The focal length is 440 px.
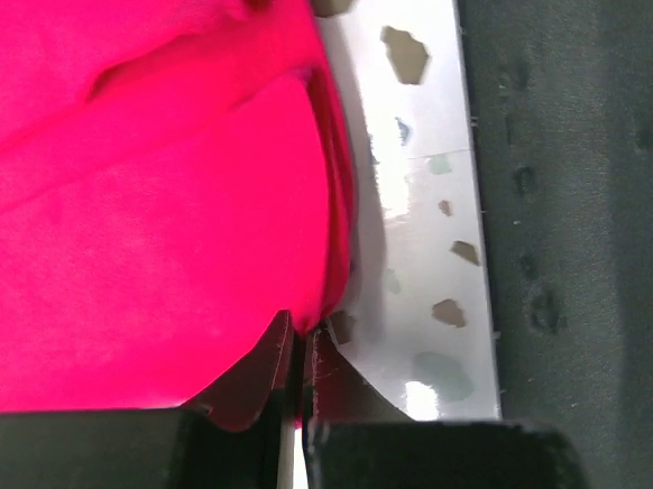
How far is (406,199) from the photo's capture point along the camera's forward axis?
138 millimetres

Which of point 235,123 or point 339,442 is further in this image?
point 235,123

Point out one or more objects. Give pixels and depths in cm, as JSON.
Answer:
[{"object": "table", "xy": [416, 201], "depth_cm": 13.7}]

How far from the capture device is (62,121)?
0.183m

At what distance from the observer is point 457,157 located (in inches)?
5.14

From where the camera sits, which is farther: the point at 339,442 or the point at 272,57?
the point at 272,57

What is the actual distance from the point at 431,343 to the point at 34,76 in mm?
193

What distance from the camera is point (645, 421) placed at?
0.390 feet

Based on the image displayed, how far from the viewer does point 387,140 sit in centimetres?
13.8

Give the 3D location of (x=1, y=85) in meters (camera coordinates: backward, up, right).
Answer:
(-0.193, 0.070, -0.144)

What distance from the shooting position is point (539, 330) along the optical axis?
0.128 m

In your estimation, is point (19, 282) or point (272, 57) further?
point (19, 282)

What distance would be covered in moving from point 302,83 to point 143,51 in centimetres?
6.5

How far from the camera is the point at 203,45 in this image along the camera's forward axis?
0.498 feet

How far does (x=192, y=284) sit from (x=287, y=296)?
0.043 meters

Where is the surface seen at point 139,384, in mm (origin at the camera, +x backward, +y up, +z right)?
(-185, -60, -80)

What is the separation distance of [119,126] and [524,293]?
160mm

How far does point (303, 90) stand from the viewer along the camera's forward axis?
0.440ft
